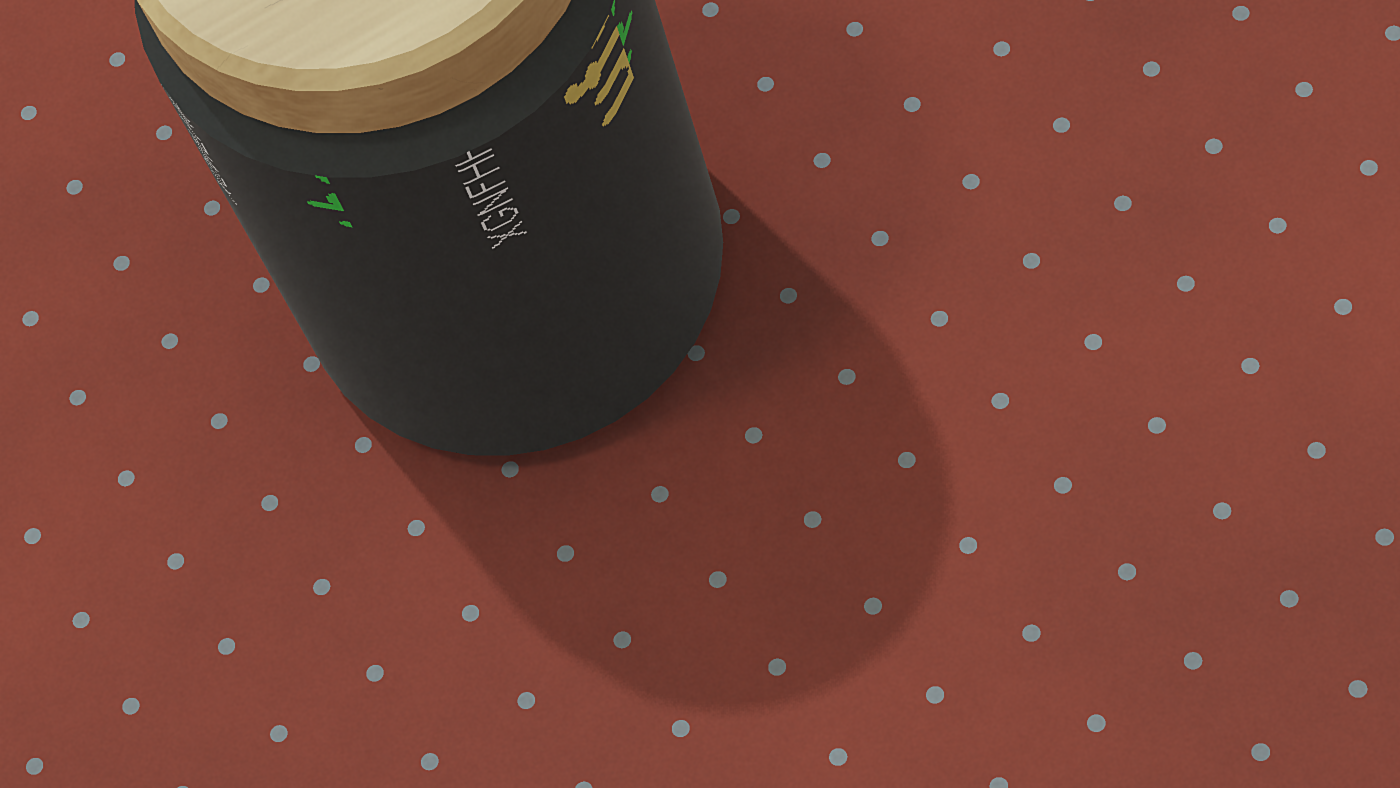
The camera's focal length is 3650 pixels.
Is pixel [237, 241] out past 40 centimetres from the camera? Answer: yes
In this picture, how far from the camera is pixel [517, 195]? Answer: 47.9 centimetres
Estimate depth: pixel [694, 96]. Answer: 57.4 centimetres
